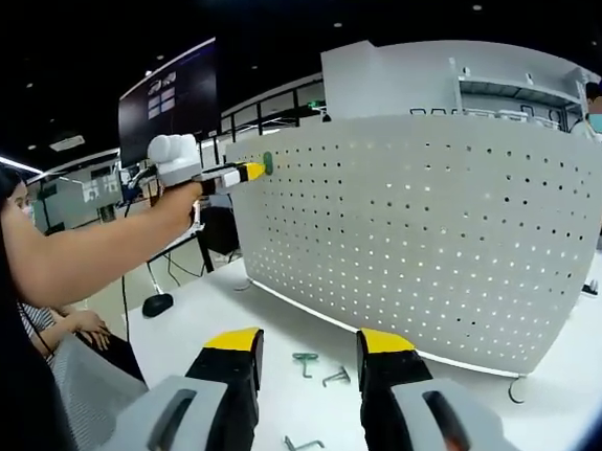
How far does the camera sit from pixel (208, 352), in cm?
roughly 7.8 cm

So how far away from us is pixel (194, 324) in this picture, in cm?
roughly 43.0 cm

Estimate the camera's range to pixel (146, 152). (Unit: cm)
roughly 67.3 cm

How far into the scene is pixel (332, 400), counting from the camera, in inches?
roughly 9.9 in

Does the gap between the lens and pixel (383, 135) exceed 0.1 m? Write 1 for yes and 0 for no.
1

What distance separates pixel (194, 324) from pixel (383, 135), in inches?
roughly 20.5 in

